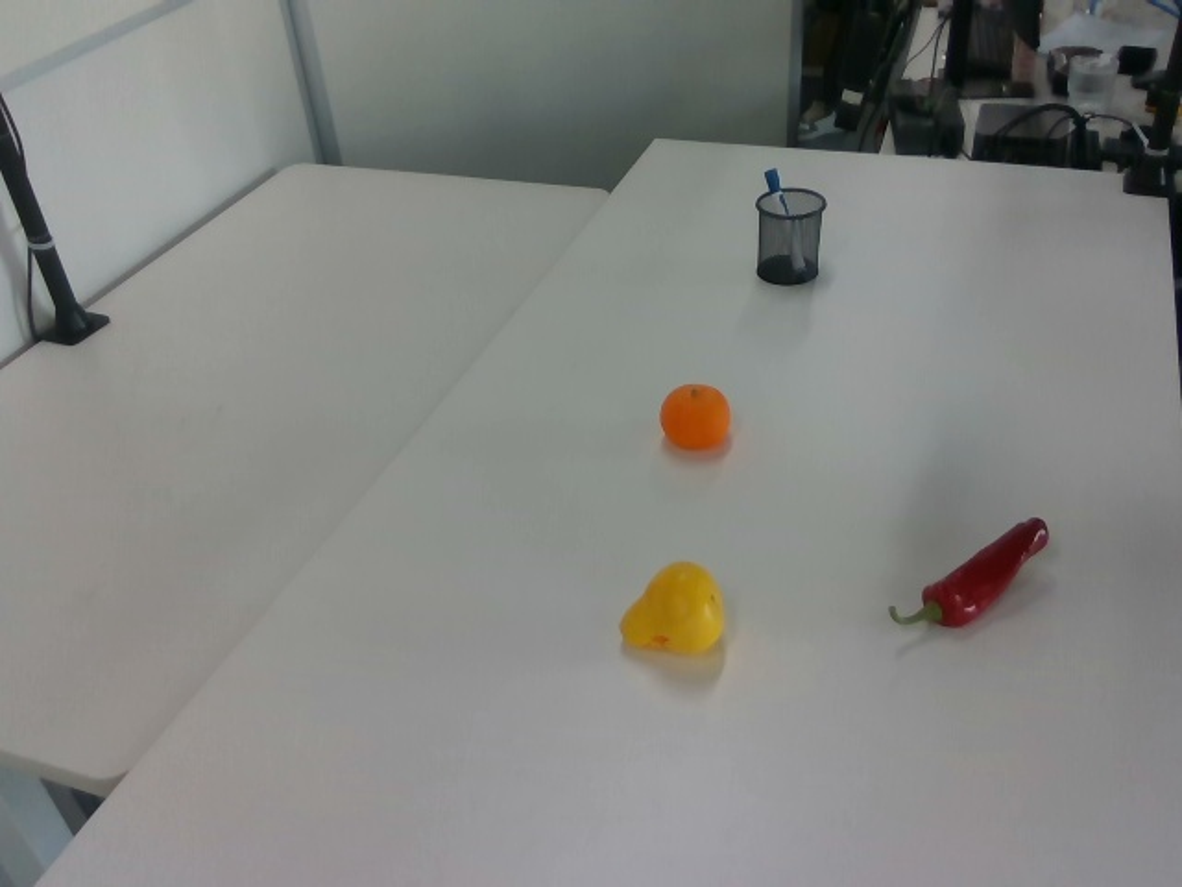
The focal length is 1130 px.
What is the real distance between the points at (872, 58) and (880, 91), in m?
0.13
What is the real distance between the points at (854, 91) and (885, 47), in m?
0.05
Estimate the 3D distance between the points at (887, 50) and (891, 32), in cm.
1.7
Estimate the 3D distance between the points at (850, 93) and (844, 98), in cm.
0.7
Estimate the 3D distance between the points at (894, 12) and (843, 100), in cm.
8.2
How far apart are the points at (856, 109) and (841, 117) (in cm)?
1.5
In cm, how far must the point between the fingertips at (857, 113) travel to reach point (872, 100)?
4.4
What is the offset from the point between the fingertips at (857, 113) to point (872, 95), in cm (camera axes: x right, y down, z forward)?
2.1, -2.6, 2.9
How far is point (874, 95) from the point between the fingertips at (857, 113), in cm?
4.4
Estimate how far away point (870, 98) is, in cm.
107.7
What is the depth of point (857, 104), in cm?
98.6
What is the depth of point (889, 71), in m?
1.06
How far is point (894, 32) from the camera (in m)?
0.97
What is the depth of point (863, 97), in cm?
98.7
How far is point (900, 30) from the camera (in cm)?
97.2
